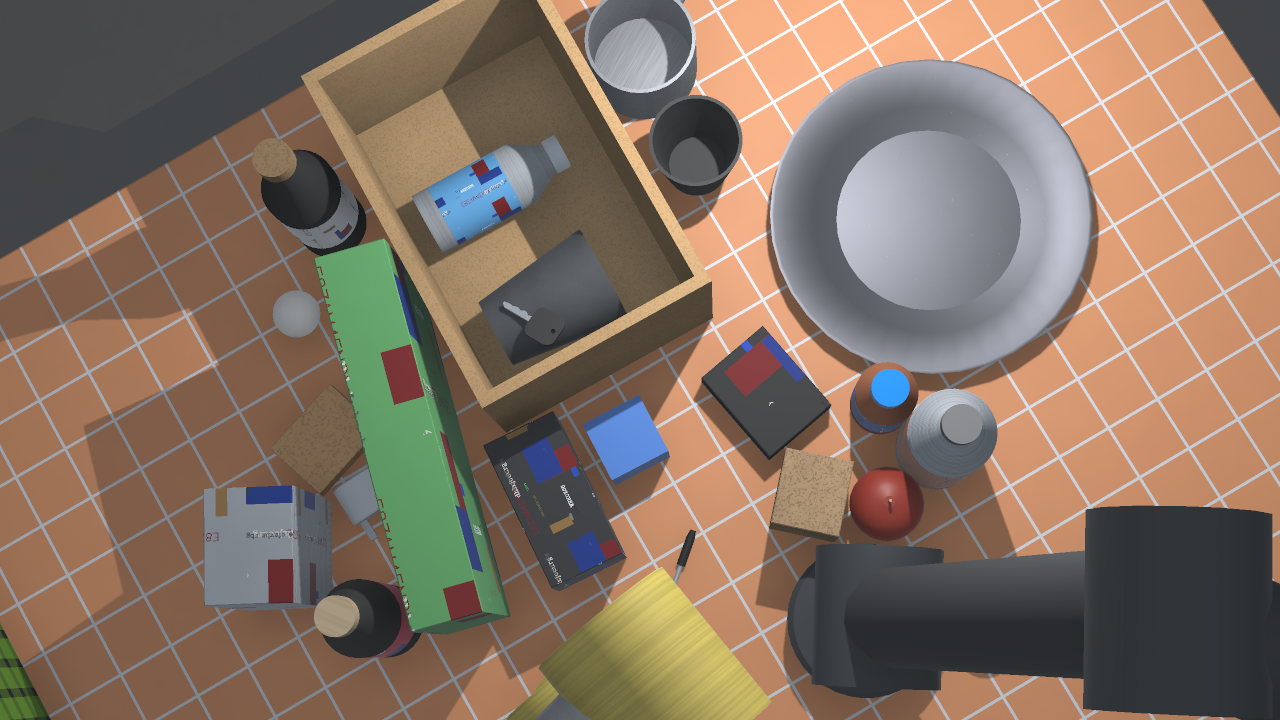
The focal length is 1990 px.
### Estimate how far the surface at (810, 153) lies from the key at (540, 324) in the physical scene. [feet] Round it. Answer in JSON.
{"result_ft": 1}

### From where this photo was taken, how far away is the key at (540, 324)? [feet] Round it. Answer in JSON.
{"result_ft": 5}

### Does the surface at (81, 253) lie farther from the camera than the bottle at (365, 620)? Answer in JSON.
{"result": true}

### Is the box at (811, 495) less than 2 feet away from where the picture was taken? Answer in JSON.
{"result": false}

